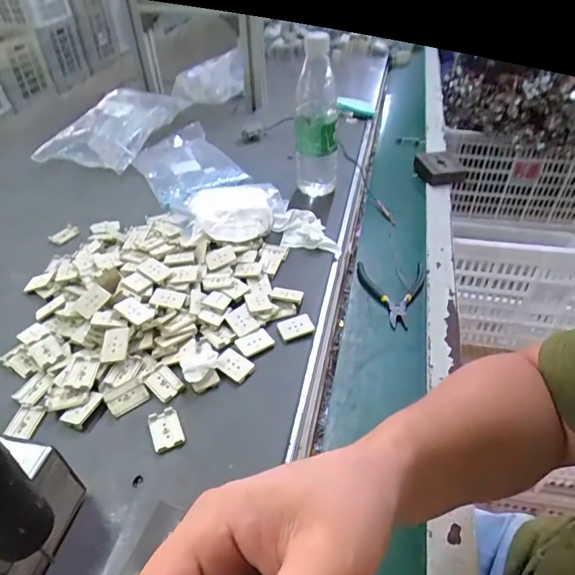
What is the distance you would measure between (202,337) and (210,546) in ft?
1.174

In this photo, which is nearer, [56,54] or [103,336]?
[103,336]

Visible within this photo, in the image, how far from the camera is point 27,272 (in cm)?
59.4

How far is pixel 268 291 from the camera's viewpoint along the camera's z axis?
1.794 ft

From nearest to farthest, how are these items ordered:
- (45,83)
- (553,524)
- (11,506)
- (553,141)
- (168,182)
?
(11,506)
(553,524)
(168,182)
(553,141)
(45,83)

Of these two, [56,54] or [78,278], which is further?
[56,54]

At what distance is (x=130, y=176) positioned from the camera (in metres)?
0.777

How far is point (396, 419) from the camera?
25.0cm

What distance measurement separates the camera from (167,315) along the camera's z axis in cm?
51.3

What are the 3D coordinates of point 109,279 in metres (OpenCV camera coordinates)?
(-0.210, -0.010, 0.536)

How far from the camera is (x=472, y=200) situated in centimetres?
156.2

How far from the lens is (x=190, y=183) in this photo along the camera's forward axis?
741 millimetres

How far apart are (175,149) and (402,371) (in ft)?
1.912

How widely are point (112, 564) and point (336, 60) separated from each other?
3.965 ft

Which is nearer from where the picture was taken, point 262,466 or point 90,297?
point 262,466

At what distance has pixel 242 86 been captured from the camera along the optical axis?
0.940 m

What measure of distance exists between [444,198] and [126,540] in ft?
2.328

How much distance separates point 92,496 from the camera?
38.3cm

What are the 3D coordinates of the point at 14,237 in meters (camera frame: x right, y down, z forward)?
(-0.394, -0.072, 0.656)

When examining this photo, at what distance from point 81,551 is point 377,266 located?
0.458m

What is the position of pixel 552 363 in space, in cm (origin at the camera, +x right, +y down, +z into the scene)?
(19.0, 5.5, 32.5)

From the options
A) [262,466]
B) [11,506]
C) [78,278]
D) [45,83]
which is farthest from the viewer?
[45,83]

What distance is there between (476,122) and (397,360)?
4.229 feet
